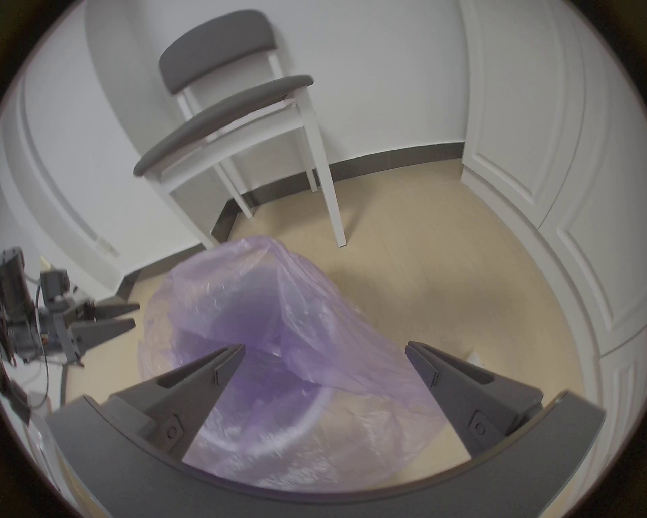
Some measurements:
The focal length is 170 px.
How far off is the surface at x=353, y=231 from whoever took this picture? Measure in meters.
Roughly 0.564 meters
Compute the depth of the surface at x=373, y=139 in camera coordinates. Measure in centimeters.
Roughly 65.0 centimeters
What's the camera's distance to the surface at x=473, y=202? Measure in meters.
Roughly 0.515 meters
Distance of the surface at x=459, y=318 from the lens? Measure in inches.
Roughly 12.9 inches
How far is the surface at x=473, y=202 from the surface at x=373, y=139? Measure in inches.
Roughly 18.9 inches
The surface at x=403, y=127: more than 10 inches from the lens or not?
Yes
